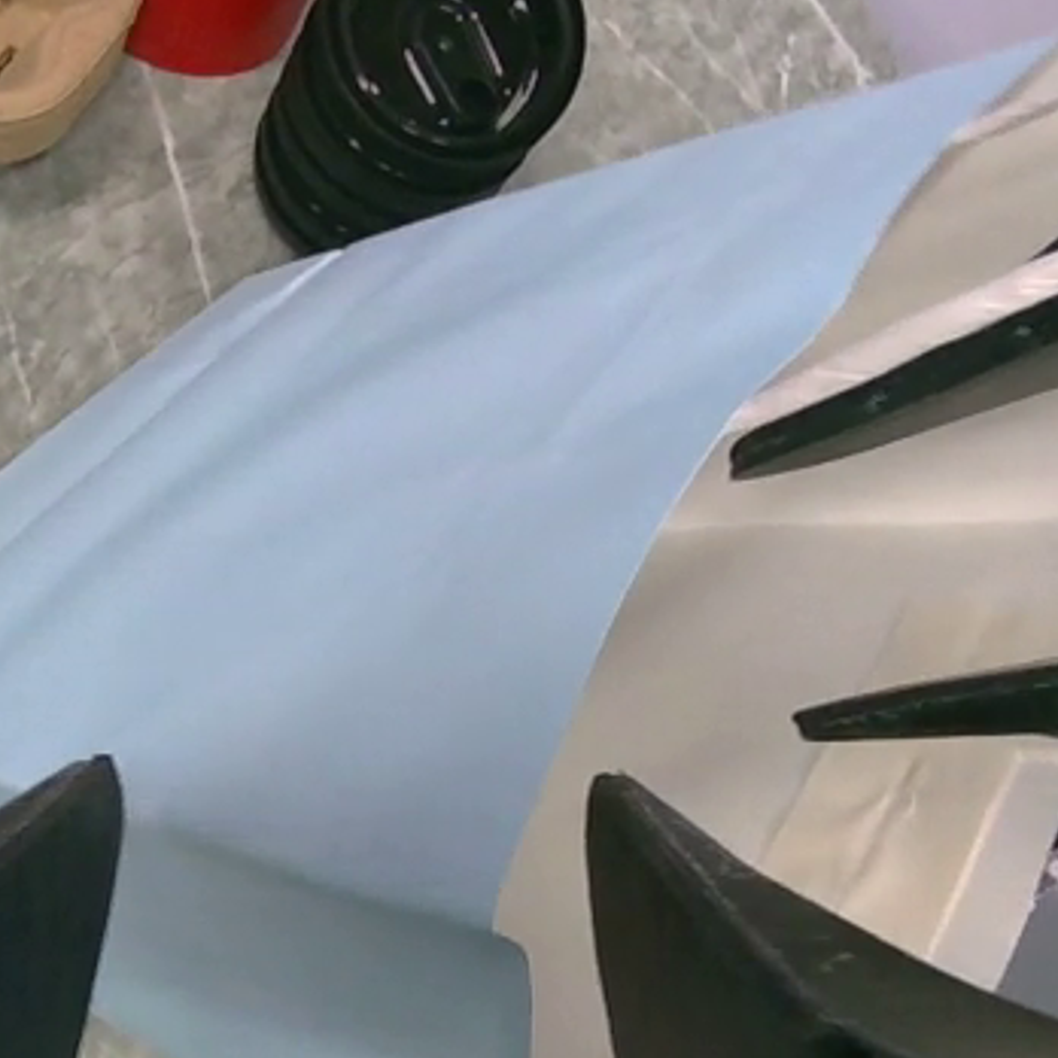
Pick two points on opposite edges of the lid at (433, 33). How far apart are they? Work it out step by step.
Physical size ≈ 8.9 cm
Opposite edges: (326, 33), (585, 33)
Size in pixels = 585 - 326 = 259 px
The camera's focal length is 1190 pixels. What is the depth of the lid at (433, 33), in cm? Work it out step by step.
Distance from the camera = focal length * physical size / size in pixels = 1190 * 8.9 / 259 = 40.9 cm
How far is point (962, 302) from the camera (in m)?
0.148
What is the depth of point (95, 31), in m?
0.380
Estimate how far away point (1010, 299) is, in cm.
14.4
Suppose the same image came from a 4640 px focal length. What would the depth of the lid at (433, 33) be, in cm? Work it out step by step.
Distance from the camera = focal length * physical size / size in pixels = 4640 * 8.9 / 259 = 159.4 cm
